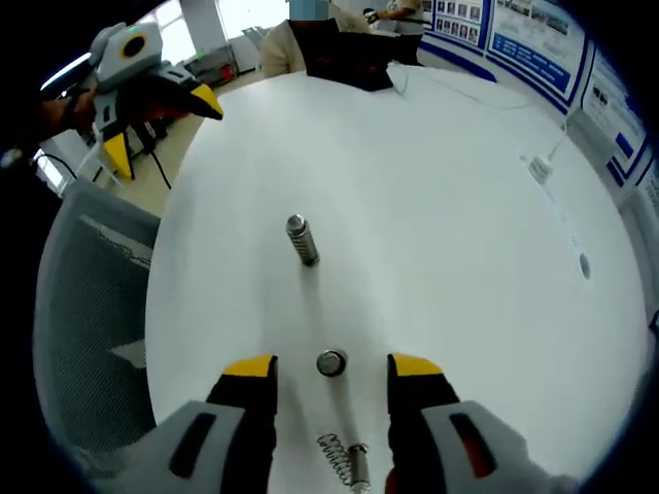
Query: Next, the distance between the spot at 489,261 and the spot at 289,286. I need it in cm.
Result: I'd say 19.3 cm.
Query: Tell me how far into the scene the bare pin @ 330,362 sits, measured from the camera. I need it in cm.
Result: Estimated at 10.1 cm.
